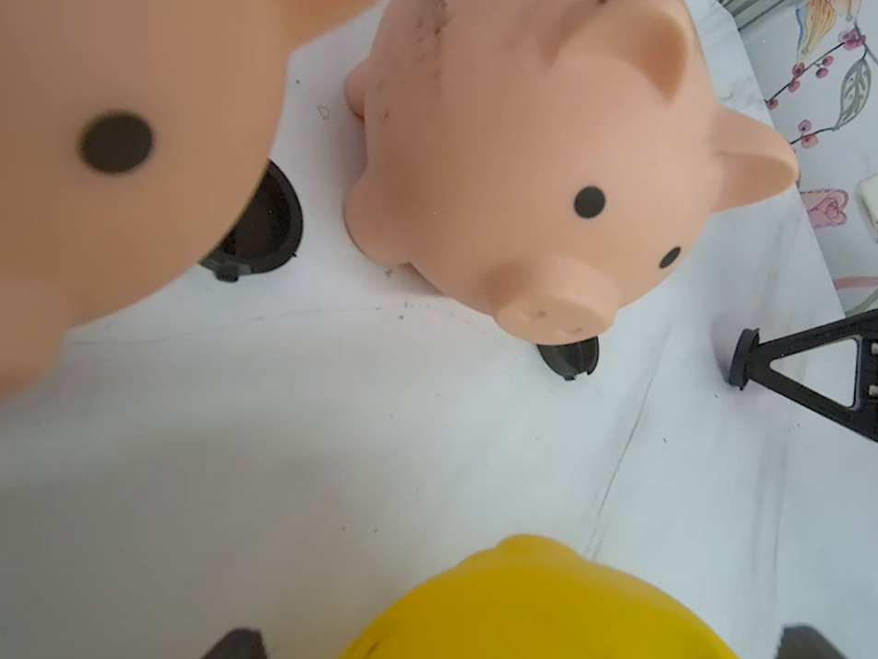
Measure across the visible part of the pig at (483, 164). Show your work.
Actual size ≈ 10.6 cm
Edges: (366, 255), (686, 8)
Size in pixels = √((686 - 366)² + (255 - 8)²) = 404 px
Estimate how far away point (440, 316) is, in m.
0.205
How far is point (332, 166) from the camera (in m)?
0.192
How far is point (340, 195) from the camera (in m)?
0.190
